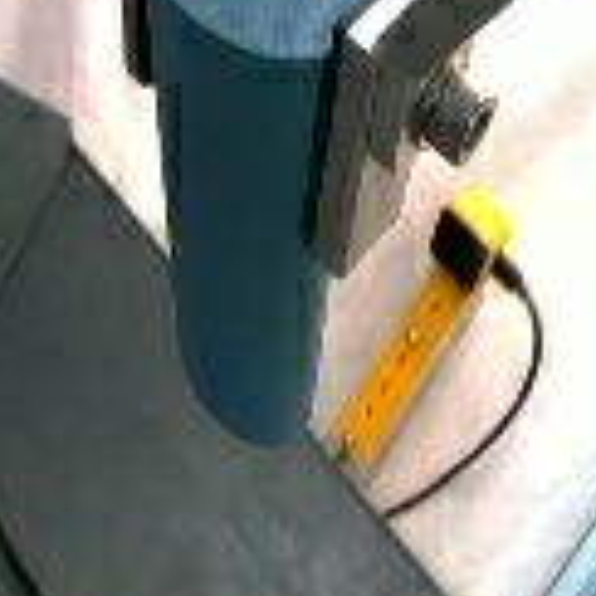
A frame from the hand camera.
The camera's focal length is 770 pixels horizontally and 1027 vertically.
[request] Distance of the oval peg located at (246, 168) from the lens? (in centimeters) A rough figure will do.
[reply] about 13 cm
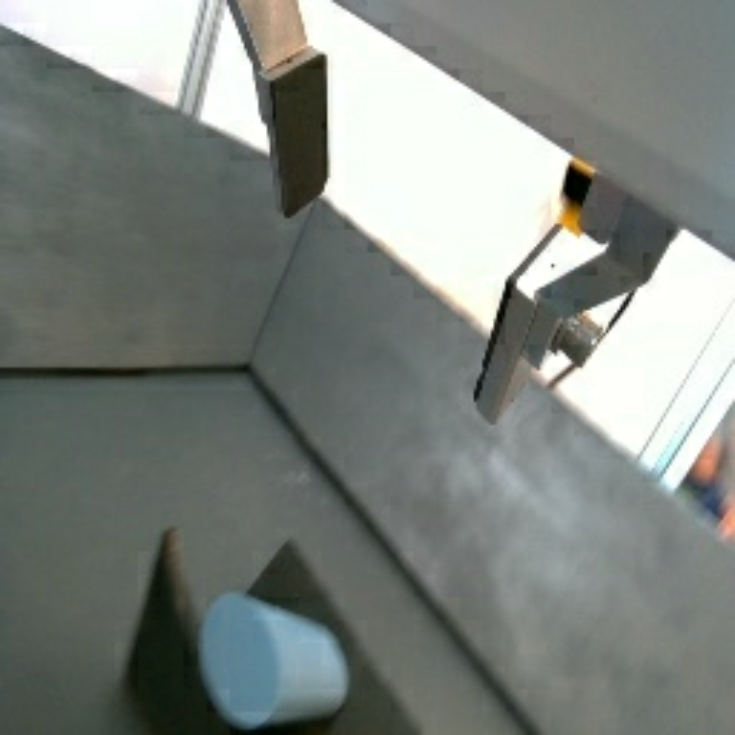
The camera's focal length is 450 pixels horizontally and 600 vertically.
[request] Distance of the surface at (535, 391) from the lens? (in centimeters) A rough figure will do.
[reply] about 45 cm
